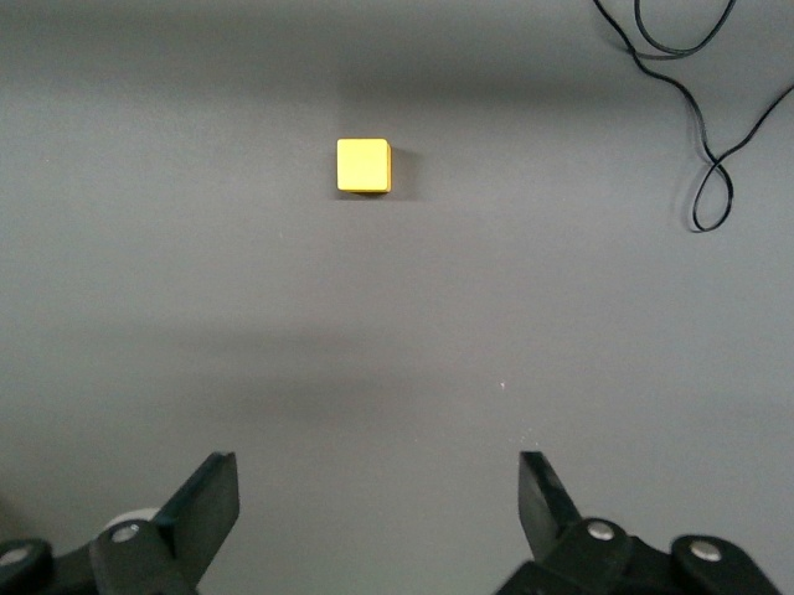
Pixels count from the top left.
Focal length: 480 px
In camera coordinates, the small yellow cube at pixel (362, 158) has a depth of 18.8in.
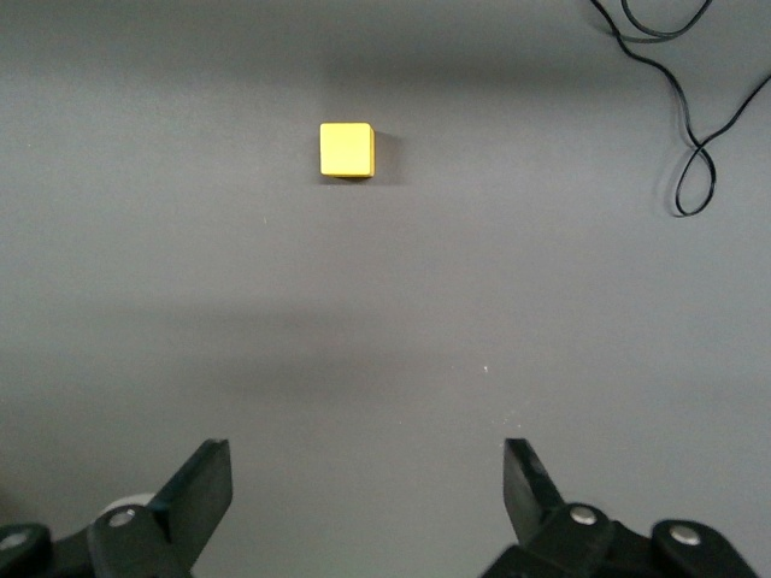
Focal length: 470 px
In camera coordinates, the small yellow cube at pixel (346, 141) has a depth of 18.2in.
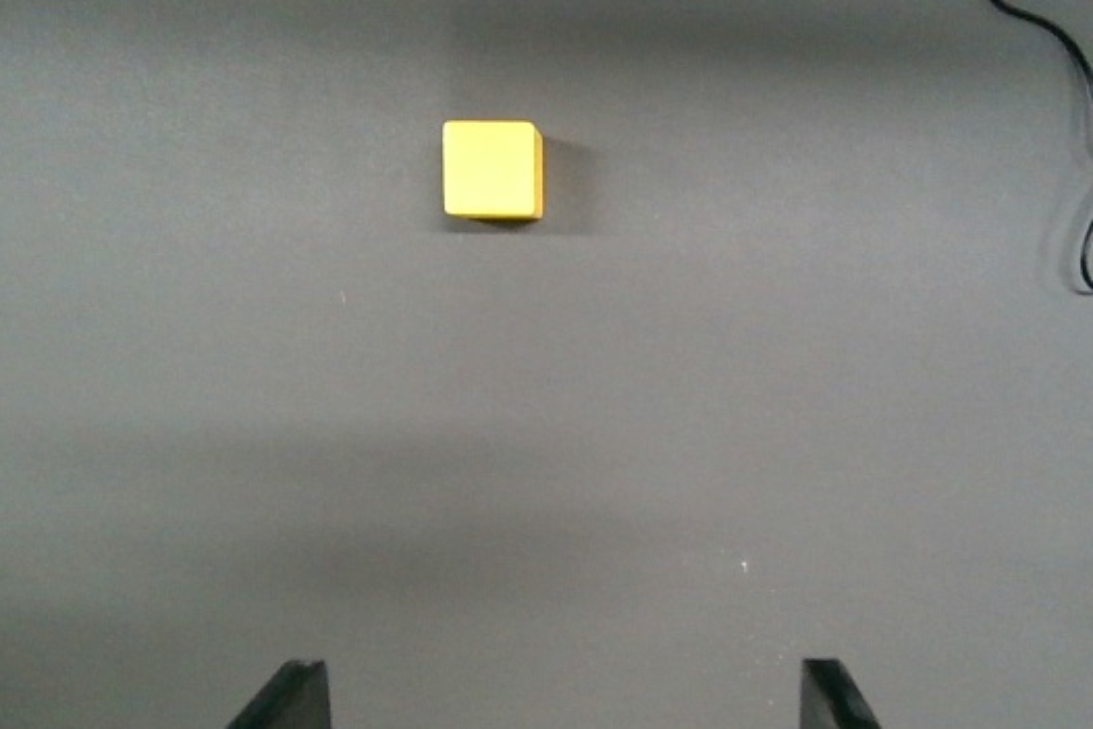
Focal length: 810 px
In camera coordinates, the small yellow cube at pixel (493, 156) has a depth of 17.2in.
